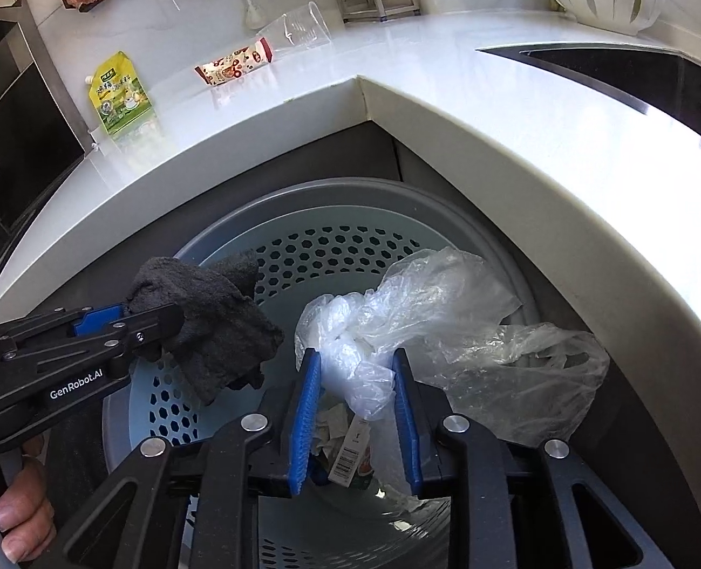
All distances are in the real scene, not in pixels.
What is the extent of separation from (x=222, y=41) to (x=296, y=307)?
25.88 inches

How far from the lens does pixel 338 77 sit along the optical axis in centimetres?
20.6

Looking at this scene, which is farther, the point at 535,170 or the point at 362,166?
the point at 362,166

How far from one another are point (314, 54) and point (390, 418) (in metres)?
0.380

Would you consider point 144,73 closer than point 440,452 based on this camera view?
No

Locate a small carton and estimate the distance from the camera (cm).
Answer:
[352, 438], 31.6 cm

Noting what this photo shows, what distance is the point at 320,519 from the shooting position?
26.5 centimetres

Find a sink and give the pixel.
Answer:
(648, 73)

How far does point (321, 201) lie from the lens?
9.36 inches

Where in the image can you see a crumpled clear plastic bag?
(433, 294)

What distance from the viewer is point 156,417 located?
0.203 m

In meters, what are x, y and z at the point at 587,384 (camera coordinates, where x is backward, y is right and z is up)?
(-0.091, 0.083, -0.035)

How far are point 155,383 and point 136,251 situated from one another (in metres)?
0.109

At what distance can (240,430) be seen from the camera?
72mm

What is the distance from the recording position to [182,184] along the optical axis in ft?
0.698

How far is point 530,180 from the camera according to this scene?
0.295 feet

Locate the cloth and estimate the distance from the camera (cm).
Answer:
[212, 326], 19.5 cm

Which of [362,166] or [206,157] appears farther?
[362,166]

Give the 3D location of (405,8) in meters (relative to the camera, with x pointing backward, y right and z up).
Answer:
(-0.438, 0.096, 0.494)

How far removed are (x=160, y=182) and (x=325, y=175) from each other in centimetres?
12.8

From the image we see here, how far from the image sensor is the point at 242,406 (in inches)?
11.94
